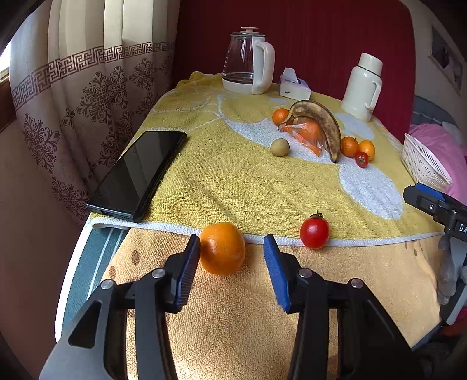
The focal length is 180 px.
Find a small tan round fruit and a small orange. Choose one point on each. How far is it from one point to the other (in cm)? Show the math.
Small tan round fruit: pixel (279, 148), depth: about 24.1 cm
Small orange: pixel (222, 243), depth: about 11.9 cm
Gap in the image plane: about 12.1 cm
Depth gap = 24.1 - 11.9 = 12.2 cm
Straight-line distance = sqrt(gap in the image plane^2 + depth gap^2) = sqrt(12.1^2 + 12.2^2) = 17.2 cm
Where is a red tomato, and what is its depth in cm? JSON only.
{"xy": [315, 229], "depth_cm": 14.2}
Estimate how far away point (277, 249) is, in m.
0.10
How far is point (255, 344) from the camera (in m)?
0.09
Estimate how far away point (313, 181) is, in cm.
22.1
